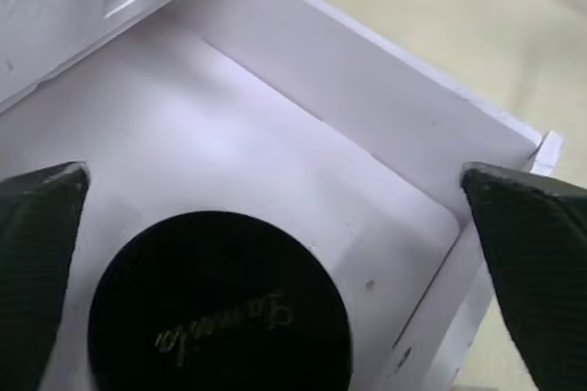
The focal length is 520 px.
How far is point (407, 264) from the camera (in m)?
0.154
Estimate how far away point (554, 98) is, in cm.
24.8
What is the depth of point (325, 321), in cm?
10.3
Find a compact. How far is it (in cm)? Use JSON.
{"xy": [220, 330], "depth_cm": 9.8}
